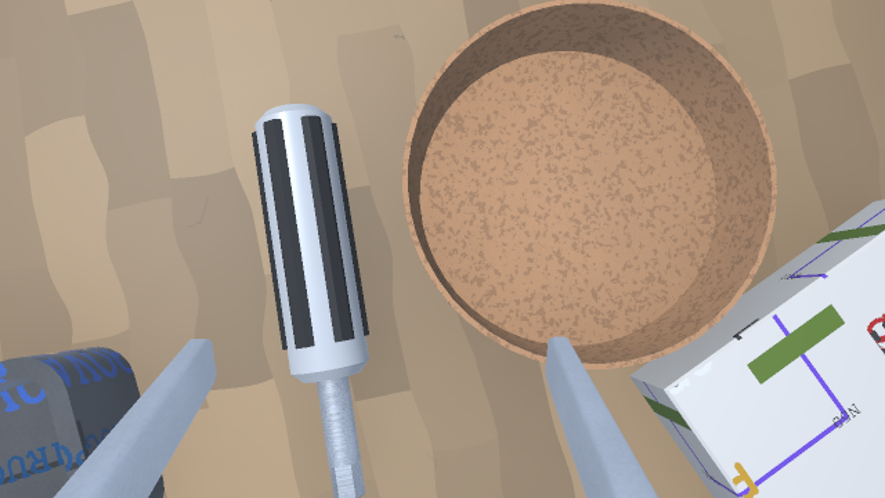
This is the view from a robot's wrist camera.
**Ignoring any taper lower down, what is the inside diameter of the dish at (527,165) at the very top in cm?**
9.8 centimetres

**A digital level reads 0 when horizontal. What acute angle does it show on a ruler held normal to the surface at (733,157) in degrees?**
7 degrees

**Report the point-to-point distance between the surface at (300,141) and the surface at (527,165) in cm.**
6.9 centimetres

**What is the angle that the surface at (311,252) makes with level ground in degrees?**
9 degrees

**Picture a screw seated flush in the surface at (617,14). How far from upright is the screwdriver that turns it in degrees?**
88 degrees

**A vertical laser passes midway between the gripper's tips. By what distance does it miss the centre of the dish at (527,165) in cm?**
7.1 centimetres

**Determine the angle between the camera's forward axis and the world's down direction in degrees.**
5 degrees

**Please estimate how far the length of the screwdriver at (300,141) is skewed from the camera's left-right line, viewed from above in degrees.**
80 degrees

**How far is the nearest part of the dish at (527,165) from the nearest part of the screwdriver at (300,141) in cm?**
1.8 centimetres

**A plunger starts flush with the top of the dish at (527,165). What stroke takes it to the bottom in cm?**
2.5 centimetres

